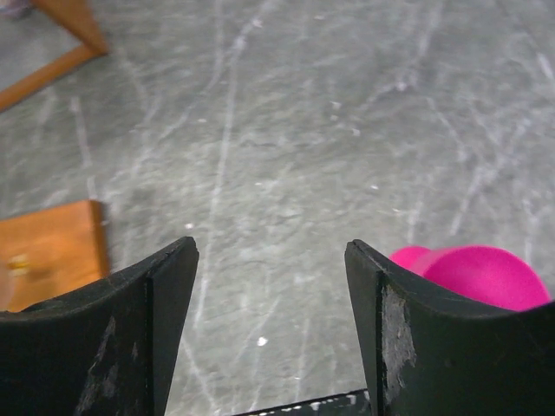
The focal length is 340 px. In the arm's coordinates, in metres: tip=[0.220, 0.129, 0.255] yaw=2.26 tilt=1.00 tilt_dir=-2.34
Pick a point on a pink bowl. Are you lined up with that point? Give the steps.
Pink bowl: pixel (488, 275)
Going straight down, the gripper lands at: (318, 243)
Offset right in the image ≈ 0.124 m
Offset up in the image ≈ -0.021 m
Image right, in the arm's axes = (cos(yaw), sin(yaw)) = (cos(2.26), sin(2.26)) = (-0.636, 0.772)
Image up, in the arm's axes = (-sin(yaw), cos(yaw)) = (-0.772, -0.636)
Move = offset right × image right + offset up × image up = 0.124 × (-0.636, 0.772) + (-0.021) × (-0.772, -0.636) = (-0.063, 0.109) m
Target = tip + move = (0.220, 0.129) + (-0.063, 0.109) = (0.157, 0.238) m
Length of the move = √((-0.063)² + 0.109²) = 0.126 m
Lined up (within 0.02 m)? 0.126 ≥ 0.02, so no
